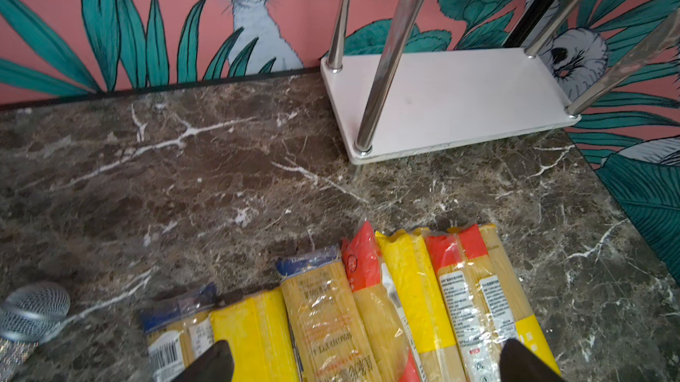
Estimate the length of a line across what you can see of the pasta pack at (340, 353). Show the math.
True span ≈ 7.5 cm
Opposite edges: (303, 366), (369, 345)
Span in the image = √((369 - 303)² + (366 - 345)²) = 69 px
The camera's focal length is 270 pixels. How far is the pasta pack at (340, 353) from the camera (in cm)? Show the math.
Depth = focal length × true span / span in the image = 270 × 7.5 / 69 = 29.3 cm
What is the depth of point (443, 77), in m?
0.516
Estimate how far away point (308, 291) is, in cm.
31.9
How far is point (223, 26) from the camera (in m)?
0.446
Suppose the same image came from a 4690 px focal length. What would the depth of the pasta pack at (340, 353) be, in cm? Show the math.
Depth = focal length × true span / span in the image = 4690 × 7.5 / 69 = 509.8 cm
